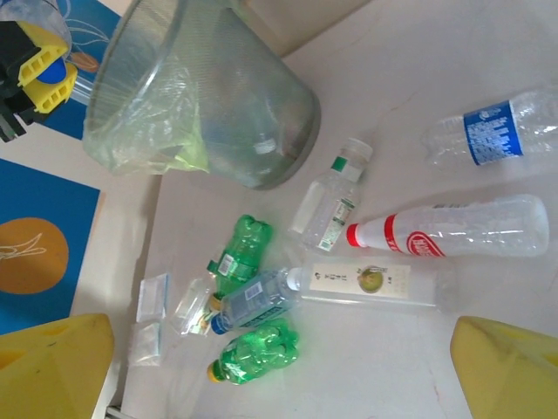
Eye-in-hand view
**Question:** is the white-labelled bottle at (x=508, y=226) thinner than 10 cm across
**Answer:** yes

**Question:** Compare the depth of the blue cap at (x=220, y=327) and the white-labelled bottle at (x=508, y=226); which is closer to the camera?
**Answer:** Should be the white-labelled bottle.

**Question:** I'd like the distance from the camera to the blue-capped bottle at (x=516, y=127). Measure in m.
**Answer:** 0.314 m.

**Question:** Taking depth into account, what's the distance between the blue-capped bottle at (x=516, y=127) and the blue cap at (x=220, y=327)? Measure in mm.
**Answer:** I'd say 460 mm.

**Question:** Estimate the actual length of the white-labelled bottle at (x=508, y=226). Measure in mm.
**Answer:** I make the white-labelled bottle at (x=508, y=226) about 197 mm.

